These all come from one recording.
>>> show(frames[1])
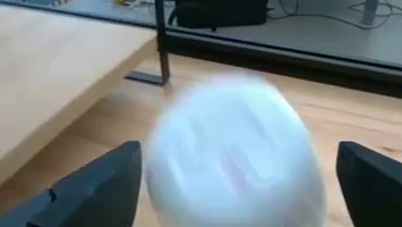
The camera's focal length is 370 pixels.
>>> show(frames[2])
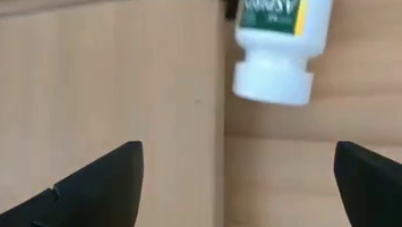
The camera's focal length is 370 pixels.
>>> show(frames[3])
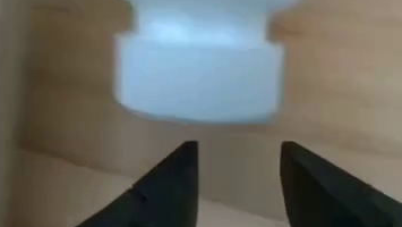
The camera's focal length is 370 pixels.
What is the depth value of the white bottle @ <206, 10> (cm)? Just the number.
8.4

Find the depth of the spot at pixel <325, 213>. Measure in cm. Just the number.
7.6

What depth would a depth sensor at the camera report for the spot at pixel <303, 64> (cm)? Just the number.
12.0

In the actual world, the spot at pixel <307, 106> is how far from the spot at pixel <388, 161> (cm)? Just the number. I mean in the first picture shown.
20.0

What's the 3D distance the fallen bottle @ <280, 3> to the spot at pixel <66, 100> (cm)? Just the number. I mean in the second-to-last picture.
15.2

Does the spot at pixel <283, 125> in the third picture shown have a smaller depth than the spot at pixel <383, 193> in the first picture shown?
Nope.

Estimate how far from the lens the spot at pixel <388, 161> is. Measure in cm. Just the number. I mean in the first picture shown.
8.9

